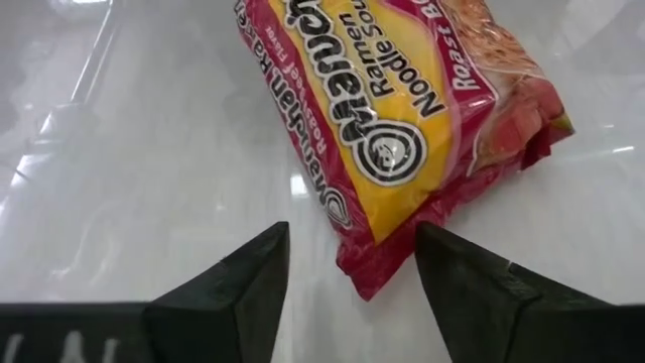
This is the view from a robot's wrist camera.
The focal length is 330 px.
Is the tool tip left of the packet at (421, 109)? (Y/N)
Y

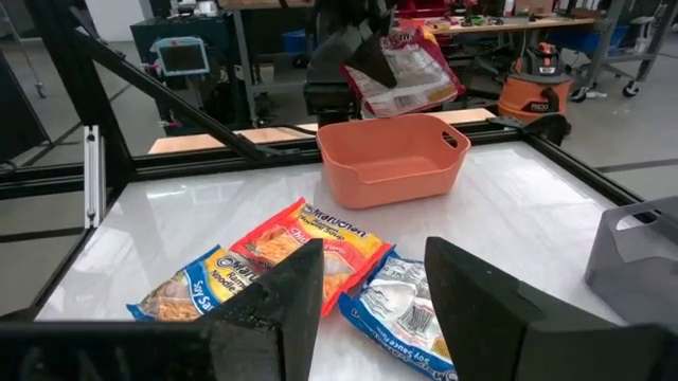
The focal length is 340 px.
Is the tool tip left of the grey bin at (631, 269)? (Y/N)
Y

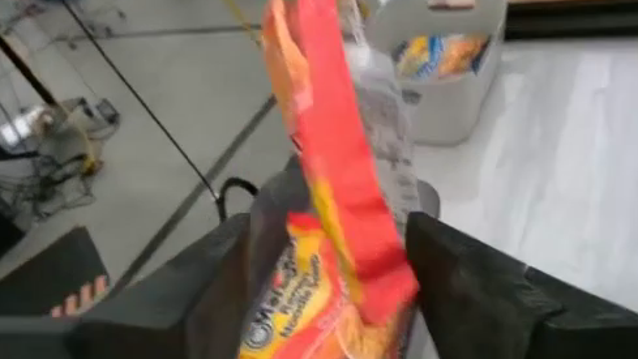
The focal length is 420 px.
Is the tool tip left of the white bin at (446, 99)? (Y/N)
Y

